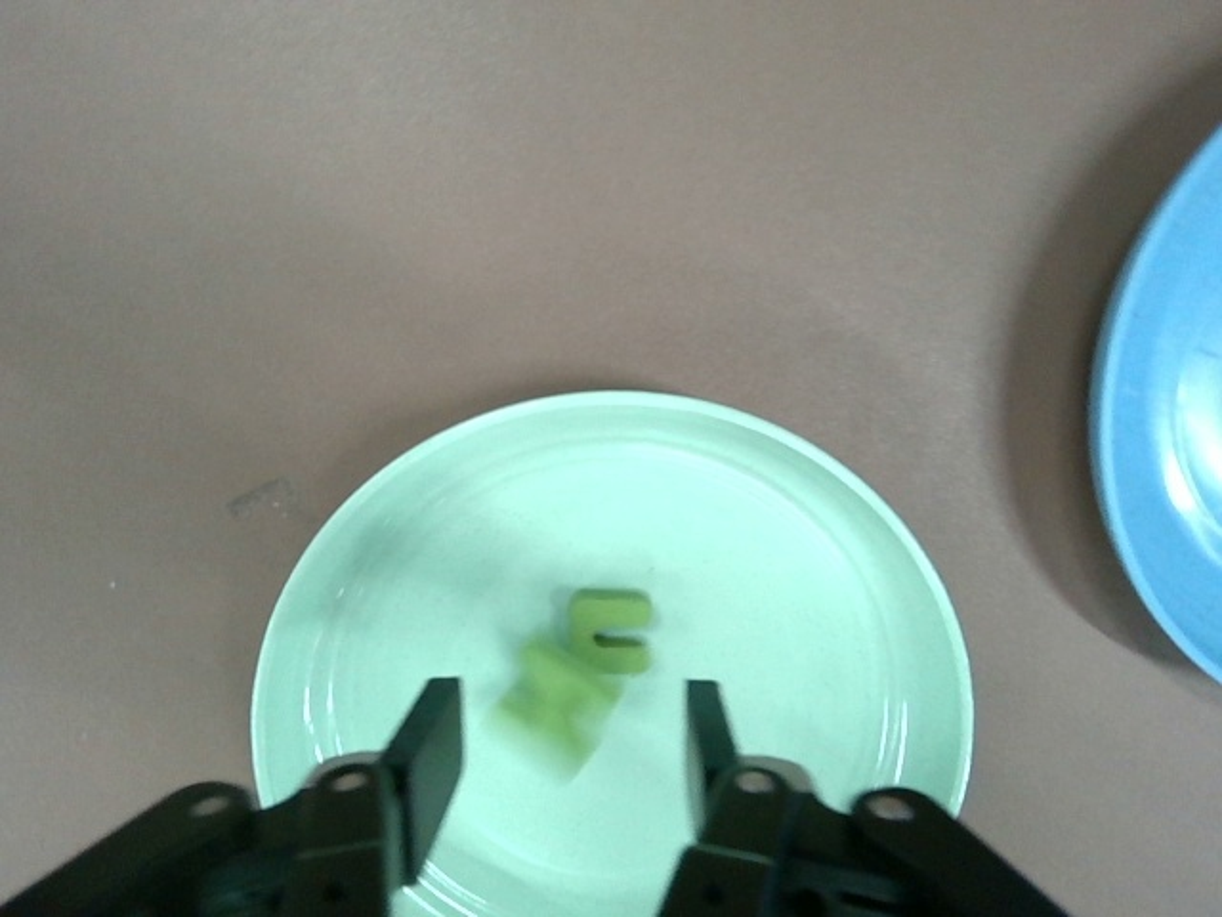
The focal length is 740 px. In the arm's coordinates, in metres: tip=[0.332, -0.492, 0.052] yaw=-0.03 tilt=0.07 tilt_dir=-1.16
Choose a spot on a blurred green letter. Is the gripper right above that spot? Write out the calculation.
Blurred green letter: pixel (554, 700)
Spot straight below the gripper: (575, 663)
Gap right in the image ≈ -0.007 m
Gap up in the image ≈ -0.011 m
Image right, in the arm's axes = (cos(yaw), sin(yaw)) = (cos(-0.03), sin(-0.03)) = (1.000, -0.030)
Image up, in the arm's axes = (-sin(yaw), cos(yaw)) = (0.030, 1.000)
Move = gap right · image right + gap up · image up = -0.007 · (1.000, -0.030) + (-0.011) · (0.030, 1.000) = (-0.007, -0.011) m
Target = tip + move = (0.332, -0.492) + (-0.007, -0.011) = (0.325, -0.503) m
Length of the move = √((-0.007)² + (-0.011)²) = 0.013 m
Lined up (within 0.02 m)? 0.013 < 0.02, so yes
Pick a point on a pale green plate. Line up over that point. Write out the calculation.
Pale green plate: pixel (821, 553)
Spot straight below the gripper: (575, 663)
Gap right in the image ≈ 0.069 m
Gap up in the image ≈ 0.030 m
Image right, in the arm's axes = (cos(yaw), sin(yaw)) = (cos(-0.03), sin(-0.03)) = (1.000, -0.030)
Image up, in the arm's axes = (-sin(yaw), cos(yaw)) = (0.030, 1.000)
Move = gap right · image right + gap up · image up = 0.069 · (1.000, -0.030) + 0.030 · (0.030, 1.000) = (0.070, 0.028) m
Target = tip + move = (0.332, -0.492) + (0.070, 0.028) = (0.402, -0.464) m
Length of the move = √(0.070² + 0.028²) = 0.075 m
Lined up before moving (within 0.02 m)? 0.075 ≥ 0.02, so no
